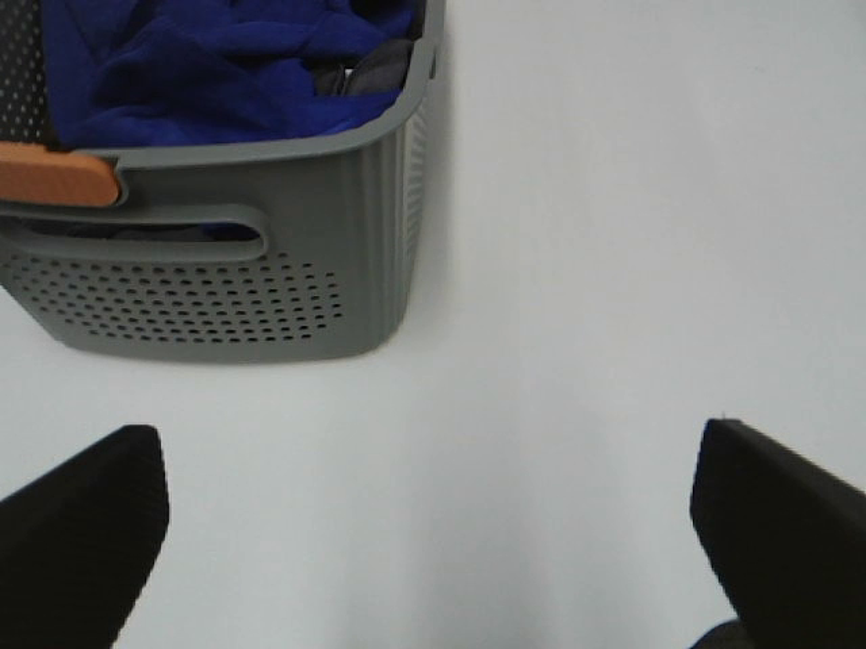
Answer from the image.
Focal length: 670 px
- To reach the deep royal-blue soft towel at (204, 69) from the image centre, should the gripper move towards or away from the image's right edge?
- Away from.
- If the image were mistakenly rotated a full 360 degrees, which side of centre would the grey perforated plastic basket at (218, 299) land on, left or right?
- Left.
